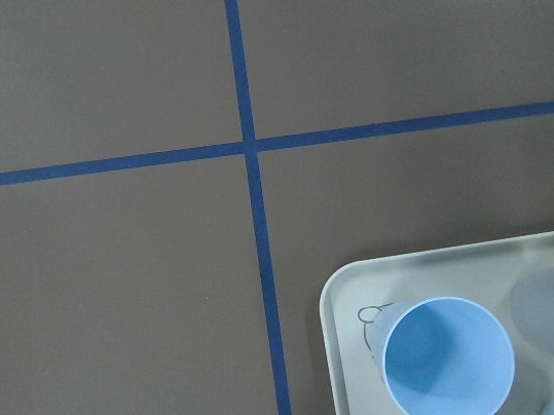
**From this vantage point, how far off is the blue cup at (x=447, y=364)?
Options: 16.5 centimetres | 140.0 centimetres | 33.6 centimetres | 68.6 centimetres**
33.6 centimetres

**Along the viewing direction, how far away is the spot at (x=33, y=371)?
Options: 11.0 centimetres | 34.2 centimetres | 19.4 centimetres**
34.2 centimetres

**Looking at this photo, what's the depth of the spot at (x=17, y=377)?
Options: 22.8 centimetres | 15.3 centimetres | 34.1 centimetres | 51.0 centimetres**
34.1 centimetres

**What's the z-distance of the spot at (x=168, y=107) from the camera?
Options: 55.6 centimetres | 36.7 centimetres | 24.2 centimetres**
36.7 centimetres

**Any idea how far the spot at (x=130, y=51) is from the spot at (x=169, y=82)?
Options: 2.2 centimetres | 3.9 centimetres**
3.9 centimetres

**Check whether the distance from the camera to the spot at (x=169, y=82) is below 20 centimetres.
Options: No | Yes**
No

